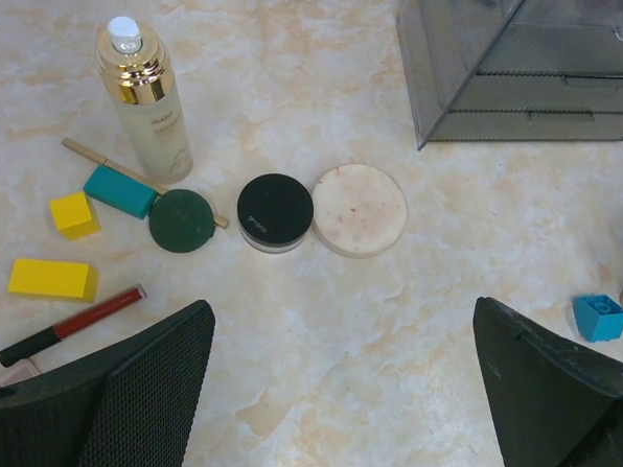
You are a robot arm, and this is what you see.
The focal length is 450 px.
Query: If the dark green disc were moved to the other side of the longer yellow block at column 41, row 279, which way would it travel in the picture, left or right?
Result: Left.
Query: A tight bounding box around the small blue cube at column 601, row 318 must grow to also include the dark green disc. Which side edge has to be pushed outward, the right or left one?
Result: Left.
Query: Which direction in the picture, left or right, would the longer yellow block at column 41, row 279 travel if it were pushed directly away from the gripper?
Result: Left.
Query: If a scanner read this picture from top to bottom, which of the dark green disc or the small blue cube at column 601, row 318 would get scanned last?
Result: The small blue cube.
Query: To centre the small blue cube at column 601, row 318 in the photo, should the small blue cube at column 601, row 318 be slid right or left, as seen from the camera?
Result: Left.
